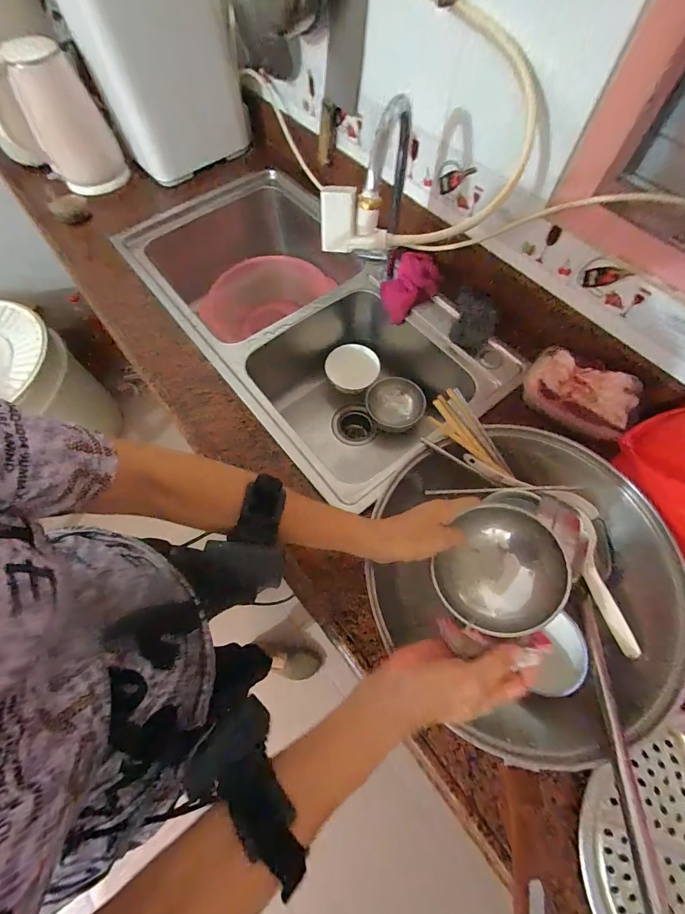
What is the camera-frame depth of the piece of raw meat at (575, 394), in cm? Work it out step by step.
Edges: (524, 373), (632, 414)
True span across the view ≈ 17.4 cm
Span in the image = sqrt((632 - 524)^2 + (414 - 373)^2) = 116 px
Focal length ≈ 360 px
Distance from the camera = focal length * true span / span in the image = 360 * 17.4 / 116 = 54.0 cm
